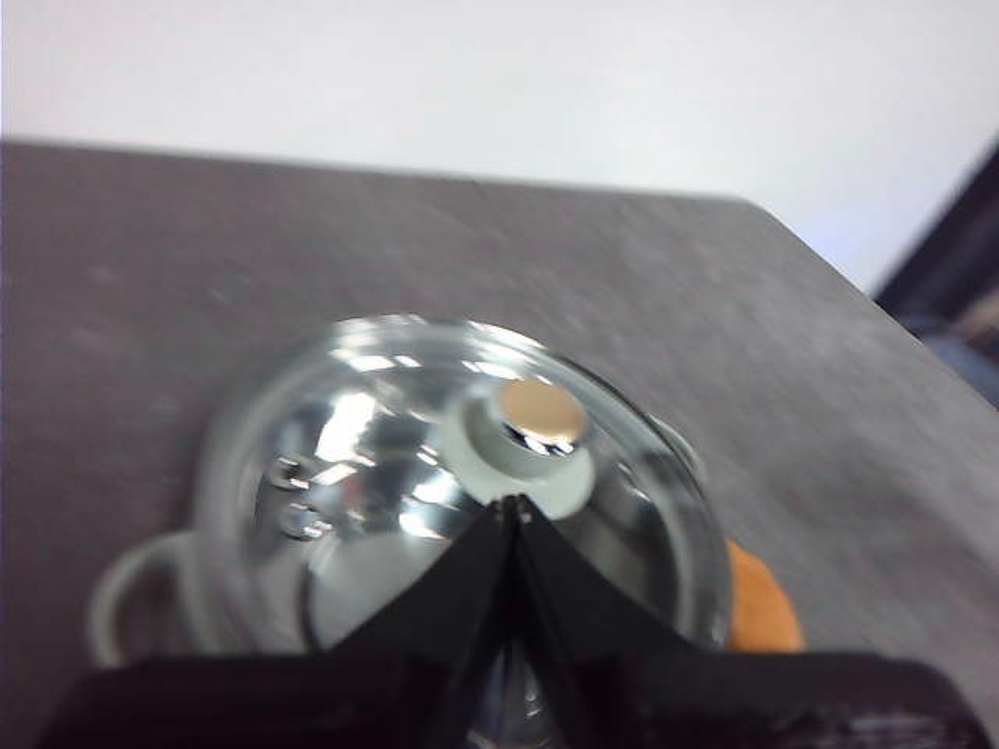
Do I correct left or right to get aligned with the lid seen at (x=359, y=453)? left
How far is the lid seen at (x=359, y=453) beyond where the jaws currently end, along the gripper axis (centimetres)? 22.7
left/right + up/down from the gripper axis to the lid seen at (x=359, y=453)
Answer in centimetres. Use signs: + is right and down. -8.1, 10.1
